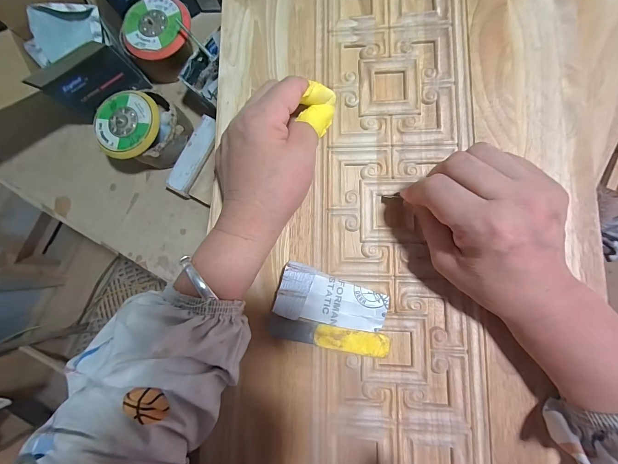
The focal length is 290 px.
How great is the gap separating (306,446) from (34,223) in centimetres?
140.0

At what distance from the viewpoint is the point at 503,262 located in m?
0.18

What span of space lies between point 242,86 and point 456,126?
7.91 inches

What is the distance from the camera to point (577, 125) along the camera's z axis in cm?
24.9

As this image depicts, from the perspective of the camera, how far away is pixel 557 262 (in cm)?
19.4

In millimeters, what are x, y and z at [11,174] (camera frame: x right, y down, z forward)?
(-586, -113, 567)

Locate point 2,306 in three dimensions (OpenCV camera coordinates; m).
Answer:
(-1.195, 0.289, 1.135)

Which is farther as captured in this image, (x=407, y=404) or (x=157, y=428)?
(x=407, y=404)

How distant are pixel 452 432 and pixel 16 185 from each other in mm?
802

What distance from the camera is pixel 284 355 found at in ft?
0.82

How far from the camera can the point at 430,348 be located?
24.4cm

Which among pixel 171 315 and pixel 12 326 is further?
pixel 12 326

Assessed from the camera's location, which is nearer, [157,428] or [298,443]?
[157,428]

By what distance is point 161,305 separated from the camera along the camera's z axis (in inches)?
7.81

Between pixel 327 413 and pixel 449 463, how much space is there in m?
0.10

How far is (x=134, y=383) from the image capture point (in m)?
0.19

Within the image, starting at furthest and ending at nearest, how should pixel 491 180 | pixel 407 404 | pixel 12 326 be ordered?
pixel 12 326
pixel 407 404
pixel 491 180

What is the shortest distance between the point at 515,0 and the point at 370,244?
0.26 m

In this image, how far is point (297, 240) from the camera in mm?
261

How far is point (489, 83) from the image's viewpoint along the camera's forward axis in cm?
25.7

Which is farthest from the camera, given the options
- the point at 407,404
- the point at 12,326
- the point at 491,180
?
the point at 12,326

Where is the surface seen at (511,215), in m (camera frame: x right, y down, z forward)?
(0.118, -0.010, 0.172)

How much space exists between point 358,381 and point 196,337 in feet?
0.46
